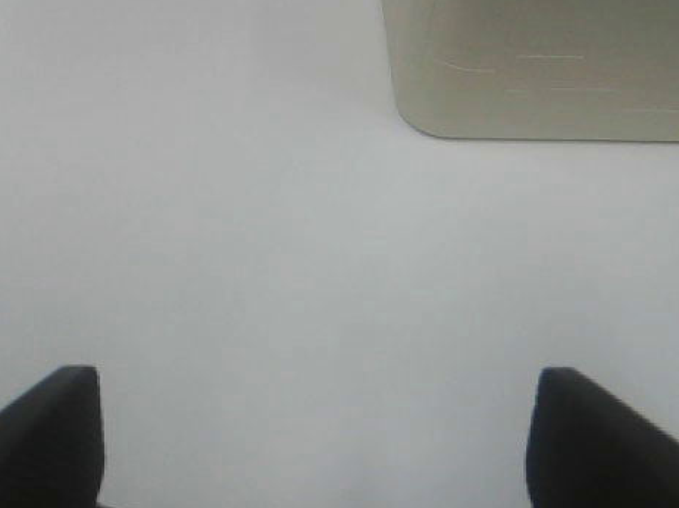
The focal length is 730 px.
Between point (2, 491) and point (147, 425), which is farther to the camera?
point (147, 425)

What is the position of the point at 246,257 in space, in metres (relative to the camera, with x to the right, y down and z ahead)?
(-0.052, 0.002, 0.410)

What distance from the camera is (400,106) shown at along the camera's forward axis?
45.9 centimetres

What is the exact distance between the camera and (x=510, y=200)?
0.444 metres

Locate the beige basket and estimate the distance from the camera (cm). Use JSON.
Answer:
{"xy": [566, 34], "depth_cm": 37.5}

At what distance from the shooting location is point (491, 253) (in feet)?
1.390

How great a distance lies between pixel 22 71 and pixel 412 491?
0.347 meters

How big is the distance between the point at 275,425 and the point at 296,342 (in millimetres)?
45

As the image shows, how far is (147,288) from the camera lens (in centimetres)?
39.6

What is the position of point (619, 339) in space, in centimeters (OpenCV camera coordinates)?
(14.9, 4.6, 40.1)

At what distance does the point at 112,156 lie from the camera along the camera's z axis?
438 mm

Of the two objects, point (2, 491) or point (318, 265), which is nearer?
point (2, 491)

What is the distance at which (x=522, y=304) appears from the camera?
40.8 cm

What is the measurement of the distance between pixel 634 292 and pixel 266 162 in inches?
8.79

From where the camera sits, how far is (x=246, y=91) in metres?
0.472

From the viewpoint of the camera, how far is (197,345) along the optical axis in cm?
38.2

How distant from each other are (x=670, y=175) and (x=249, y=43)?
0.930ft

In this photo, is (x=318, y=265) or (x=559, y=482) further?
(x=318, y=265)
